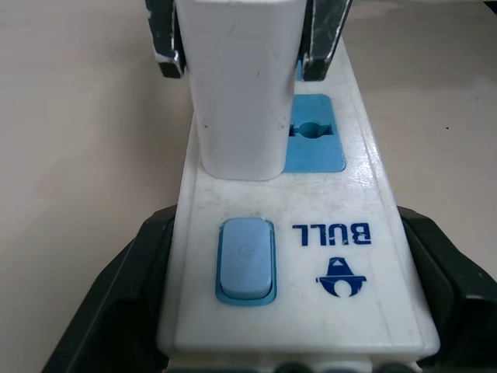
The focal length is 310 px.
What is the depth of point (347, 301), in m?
0.066
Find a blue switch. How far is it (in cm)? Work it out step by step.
Position in the image: (245, 281)
Edges: (245, 217), (245, 305)
Apparent span = 305 - 217 = 88 px
Physical span ≈ 2.0 cm
Depth = focal length · physical span / apparent span = 310 · 2.0 / 88 = 7.0 cm
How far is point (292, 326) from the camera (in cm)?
6.4
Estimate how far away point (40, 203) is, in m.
0.128
